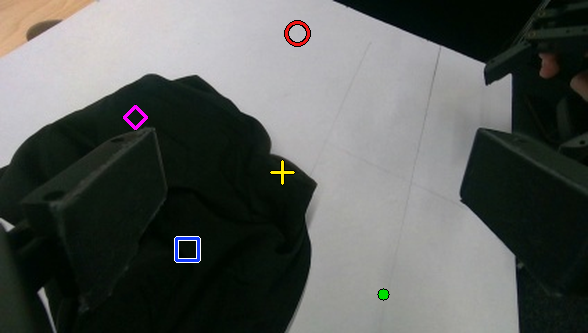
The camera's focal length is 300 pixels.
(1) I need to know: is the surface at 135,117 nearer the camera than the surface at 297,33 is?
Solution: Yes
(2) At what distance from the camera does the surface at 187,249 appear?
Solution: Approx. 167 mm
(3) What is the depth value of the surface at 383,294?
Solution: Approx. 233 mm
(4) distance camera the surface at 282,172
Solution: Approx. 224 mm
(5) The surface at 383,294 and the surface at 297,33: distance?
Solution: Approx. 314 mm
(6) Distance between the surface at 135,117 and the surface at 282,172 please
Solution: Approx. 107 mm
